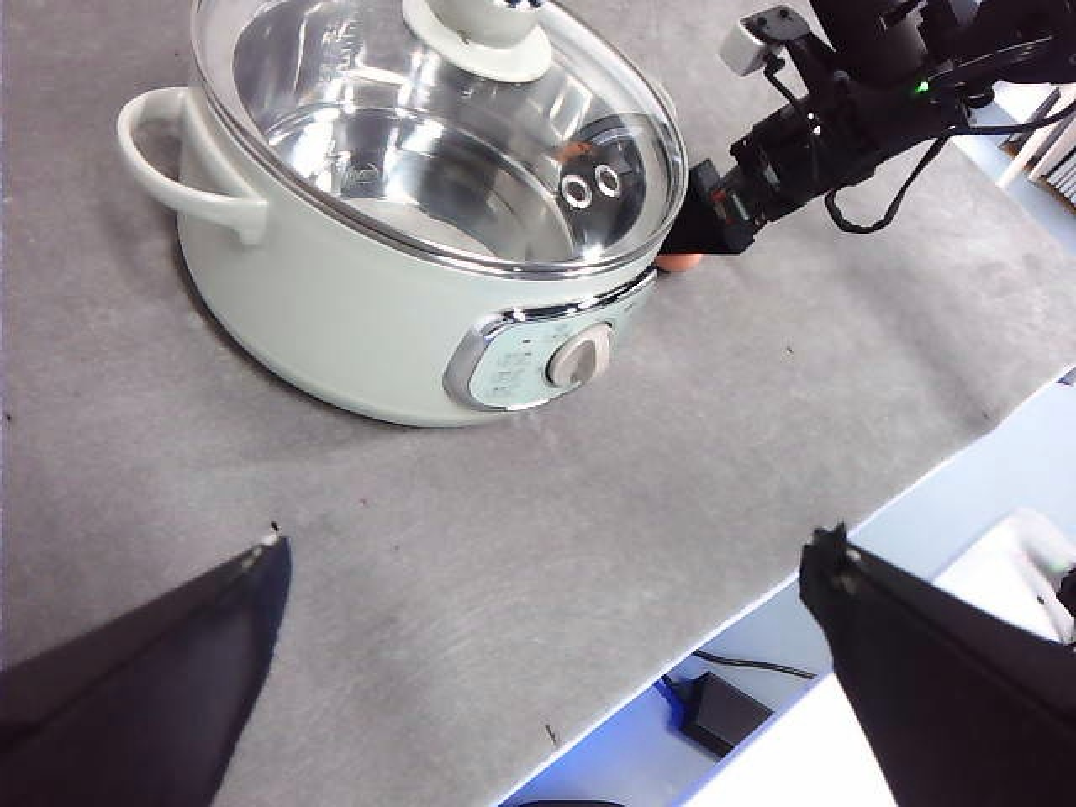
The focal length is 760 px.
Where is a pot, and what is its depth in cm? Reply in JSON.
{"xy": [427, 209], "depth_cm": 49.5}
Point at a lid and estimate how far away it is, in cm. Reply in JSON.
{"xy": [574, 180], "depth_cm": 44.9}
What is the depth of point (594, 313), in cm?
35.7
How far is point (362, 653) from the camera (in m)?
0.35
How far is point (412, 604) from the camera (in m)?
0.37
